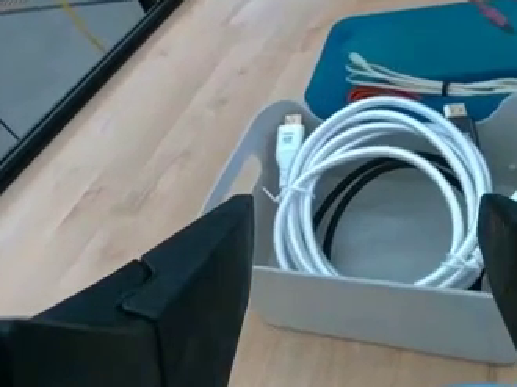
gripper line-up move for the white bin seen at (284, 292):
left 1 in / down 5 in
axial distance tip to the white bin seen at (284, 292):
5 in
